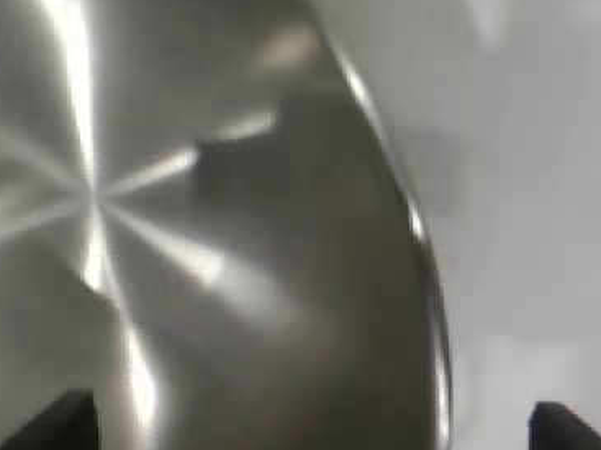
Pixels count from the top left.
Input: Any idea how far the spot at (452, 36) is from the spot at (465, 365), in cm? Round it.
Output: 10 centimetres
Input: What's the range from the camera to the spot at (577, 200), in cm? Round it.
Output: 24 centimetres
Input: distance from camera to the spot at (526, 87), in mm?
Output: 234 millimetres
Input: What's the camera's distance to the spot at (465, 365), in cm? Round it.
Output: 26 centimetres
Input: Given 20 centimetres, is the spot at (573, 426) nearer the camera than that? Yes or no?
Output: yes
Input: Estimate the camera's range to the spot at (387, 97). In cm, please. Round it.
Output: 25 centimetres
